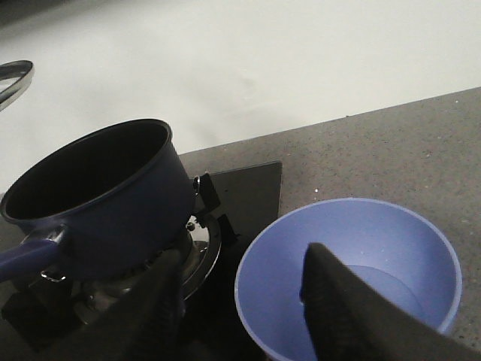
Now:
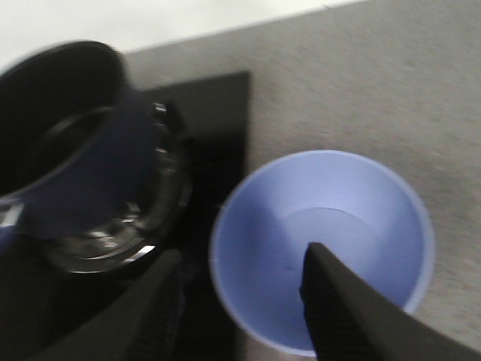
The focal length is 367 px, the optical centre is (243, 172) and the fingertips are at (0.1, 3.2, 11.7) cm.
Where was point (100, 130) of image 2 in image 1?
[146, 168]
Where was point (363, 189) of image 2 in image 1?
[389, 237]
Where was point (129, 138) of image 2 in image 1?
[169, 186]
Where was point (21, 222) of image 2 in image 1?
[63, 244]
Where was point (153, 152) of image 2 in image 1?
[188, 217]
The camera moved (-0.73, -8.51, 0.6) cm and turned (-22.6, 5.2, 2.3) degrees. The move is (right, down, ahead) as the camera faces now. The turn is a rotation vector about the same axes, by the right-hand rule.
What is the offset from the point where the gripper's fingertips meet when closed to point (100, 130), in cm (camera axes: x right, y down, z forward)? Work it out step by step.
Match in image 1: (146, 168)
Lens distortion: small
Corrected for the turn = (146, 168) rotated by (22.6, -5.2, -2.3) degrees = (95, 17)
Parallax in y = 17 − 130 = -113 px
Pixels from centre = 17 − 172 = -155 px
Depth = (focal length × move down − pixels from centre × move ahead) / parallax = (367 × (-8.51) − (-155) × 0.6) / (-113) = (-3123.17 − (-93)) / (-113) = -3030.17 / (-113) = 26.8 cm
Right of the camera = (x − centre x) × depth / focal length = (100 − 243) × 26.8 / 367 = -10.4 cm
Down from the camera = (y − centre y) × depth / focal length = (130 − 172) × 26.8 / 367 = -3.1 cm
Offset = (right, down, depth) − fingertips = (-10.4, -3.1, 26.8) − (0.1, 3.2, 11.7) = (-10.5, -6.3, 15.1) cm
Between the fingers? no
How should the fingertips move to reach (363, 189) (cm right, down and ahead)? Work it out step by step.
Match in image 1: (389, 237)
Lens distortion: small
Corrected for the turn = (389, 237) rotated by (22.6, -5.2, -2.3) degrees = (352, 85)
Parallax in y = 85 − 189 = -104 px
Pixels from centre = 85 − 172 = -87 px
Depth = (focal length × move down − pixels from centre × move ahead) / parallax = (367 × (-8.51) − (-87) × 0.6) / (-104) = (-3123.17 − (-52.2)) / (-104) = -3070.97 / (-104) = 29.5 cm
Right of the camera = (x − centre x) × depth / focal length = (363 − 243) × 29.5 / 367 = 9.6 cm
Down from the camera = (y − centre y) × depth / focal length = (189 − 172) × 29.5 / 367 = 1.4 cm
Offset = (right, down, depth) − fingertips = (9.6, 1.4, 29.5) − (0.1, 3.2, 11.7) = (9.5, -1.8, 17.8) cm
Between the fingers? no
